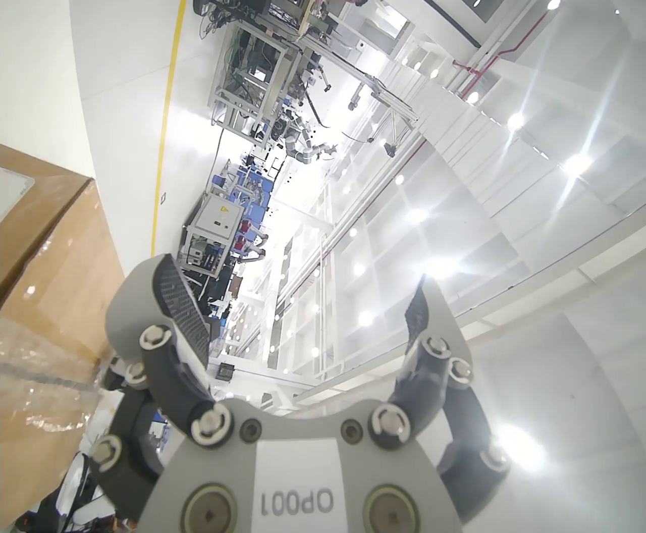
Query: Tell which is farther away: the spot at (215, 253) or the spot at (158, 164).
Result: The spot at (215, 253).
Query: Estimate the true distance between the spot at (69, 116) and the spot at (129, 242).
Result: 8.2 ft.
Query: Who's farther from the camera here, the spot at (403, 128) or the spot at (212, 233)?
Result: The spot at (212, 233).
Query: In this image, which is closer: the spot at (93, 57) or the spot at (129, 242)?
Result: The spot at (93, 57).
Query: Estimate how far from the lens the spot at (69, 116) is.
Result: 1.0 ft.
